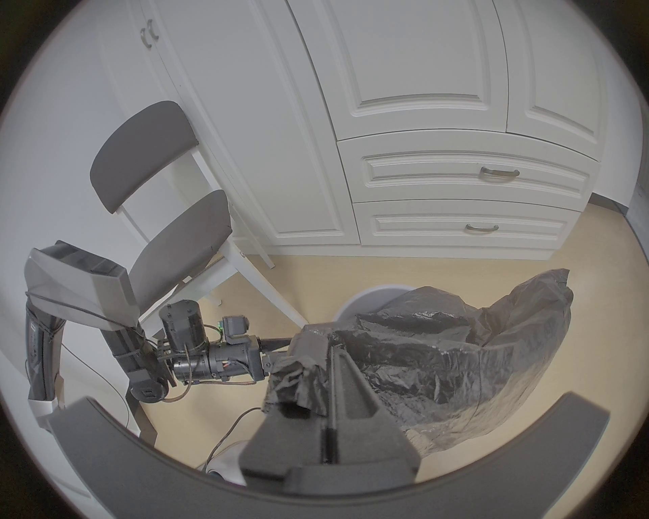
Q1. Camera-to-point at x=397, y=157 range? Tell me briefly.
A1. Estimated at 358mm.

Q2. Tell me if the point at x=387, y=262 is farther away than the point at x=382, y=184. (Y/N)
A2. Y.

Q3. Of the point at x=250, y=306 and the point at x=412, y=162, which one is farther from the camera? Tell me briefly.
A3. Farther: the point at x=250, y=306

